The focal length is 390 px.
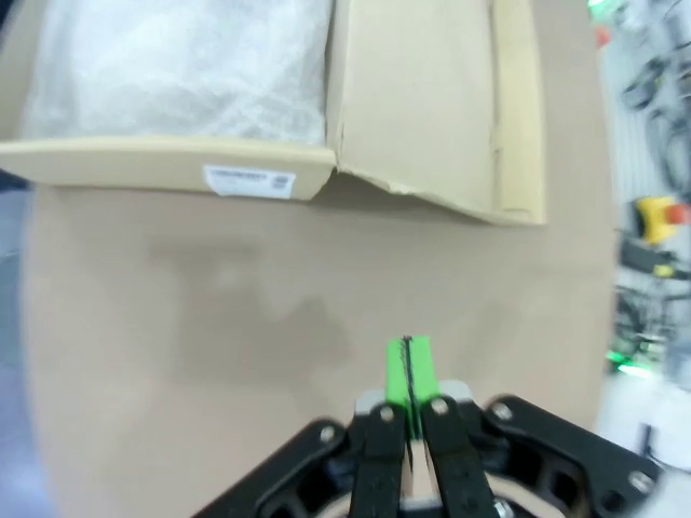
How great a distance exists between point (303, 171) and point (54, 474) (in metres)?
0.34

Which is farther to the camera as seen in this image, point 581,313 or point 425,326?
point 581,313

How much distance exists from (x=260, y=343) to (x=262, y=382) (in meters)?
0.03

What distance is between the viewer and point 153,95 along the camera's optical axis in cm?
18.9

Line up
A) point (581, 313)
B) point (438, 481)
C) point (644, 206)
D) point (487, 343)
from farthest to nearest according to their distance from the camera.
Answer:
point (644, 206) → point (581, 313) → point (487, 343) → point (438, 481)

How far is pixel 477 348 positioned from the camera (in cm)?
34.1

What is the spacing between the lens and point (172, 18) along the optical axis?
0.617 feet

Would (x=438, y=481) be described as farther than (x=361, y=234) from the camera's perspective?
No

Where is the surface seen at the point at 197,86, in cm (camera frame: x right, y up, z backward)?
(-8.4, 10.0, -19.3)

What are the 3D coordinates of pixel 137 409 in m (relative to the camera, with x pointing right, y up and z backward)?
(-0.165, -0.114, -0.265)

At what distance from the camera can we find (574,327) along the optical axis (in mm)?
375

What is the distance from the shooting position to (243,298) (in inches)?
11.35

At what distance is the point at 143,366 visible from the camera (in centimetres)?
26.7

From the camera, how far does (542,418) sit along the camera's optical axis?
93 mm

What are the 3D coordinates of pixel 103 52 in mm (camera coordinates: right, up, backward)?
(-149, 130, -180)

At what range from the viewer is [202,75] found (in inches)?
7.61

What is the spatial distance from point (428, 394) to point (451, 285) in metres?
0.23

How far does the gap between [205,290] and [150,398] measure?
0.10 m

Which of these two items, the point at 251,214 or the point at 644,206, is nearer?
the point at 251,214

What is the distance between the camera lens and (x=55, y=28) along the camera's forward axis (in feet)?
0.53

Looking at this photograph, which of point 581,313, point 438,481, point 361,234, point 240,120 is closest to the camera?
point 438,481

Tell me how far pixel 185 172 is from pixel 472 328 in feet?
0.88

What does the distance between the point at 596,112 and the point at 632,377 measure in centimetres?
39.9
